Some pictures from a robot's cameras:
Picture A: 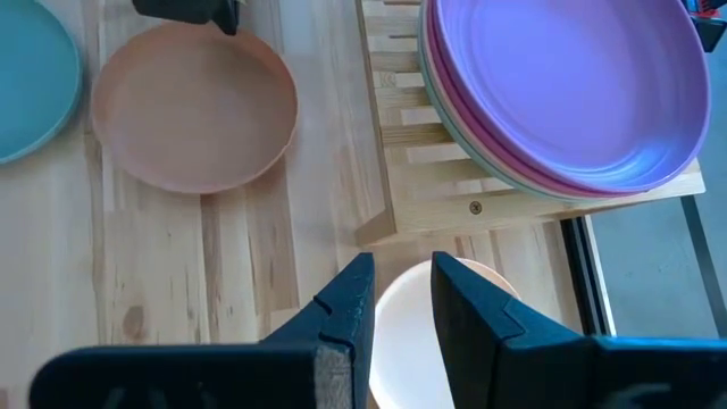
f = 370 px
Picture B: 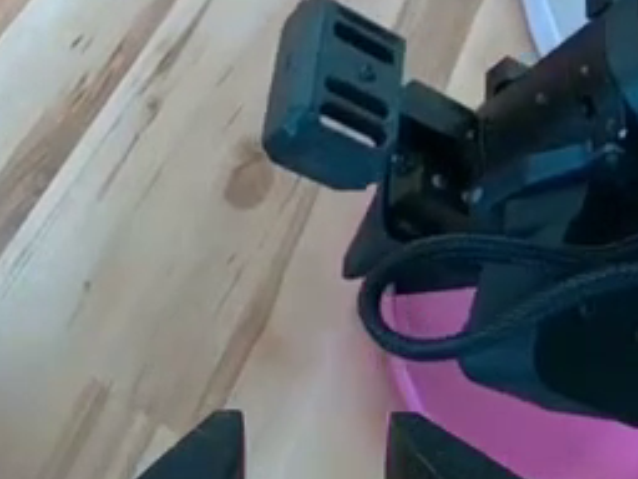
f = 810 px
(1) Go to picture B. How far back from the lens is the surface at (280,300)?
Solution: 330 millimetres
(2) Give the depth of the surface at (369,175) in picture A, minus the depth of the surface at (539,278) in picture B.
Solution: 195 millimetres
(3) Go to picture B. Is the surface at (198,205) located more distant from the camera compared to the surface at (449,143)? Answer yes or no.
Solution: yes
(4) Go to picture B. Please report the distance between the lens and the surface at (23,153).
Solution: 286 millimetres
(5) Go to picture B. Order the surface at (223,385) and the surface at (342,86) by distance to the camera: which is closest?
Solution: the surface at (342,86)
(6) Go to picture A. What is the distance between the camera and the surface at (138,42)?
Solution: 381 millimetres
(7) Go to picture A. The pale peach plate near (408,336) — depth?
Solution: 390 millimetres
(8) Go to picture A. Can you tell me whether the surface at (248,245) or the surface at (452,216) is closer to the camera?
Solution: the surface at (452,216)
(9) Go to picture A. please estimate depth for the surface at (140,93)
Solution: 380 millimetres
